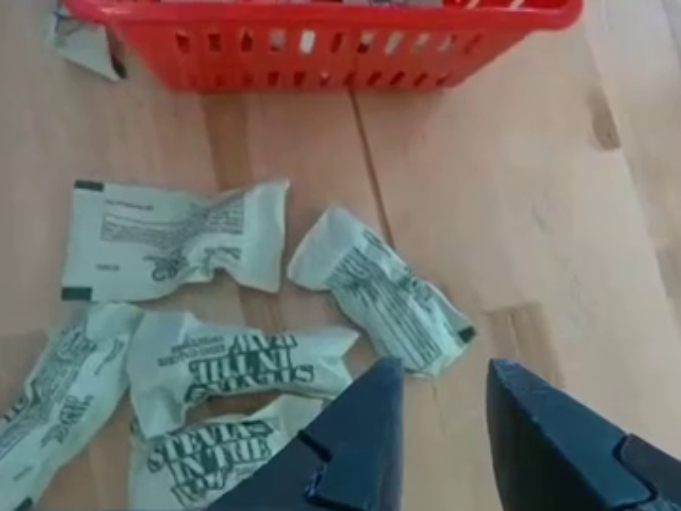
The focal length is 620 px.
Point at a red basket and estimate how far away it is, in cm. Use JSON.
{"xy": [259, 42], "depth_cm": 13.8}
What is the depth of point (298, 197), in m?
0.18
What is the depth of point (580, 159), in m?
0.20
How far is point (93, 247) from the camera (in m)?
0.16
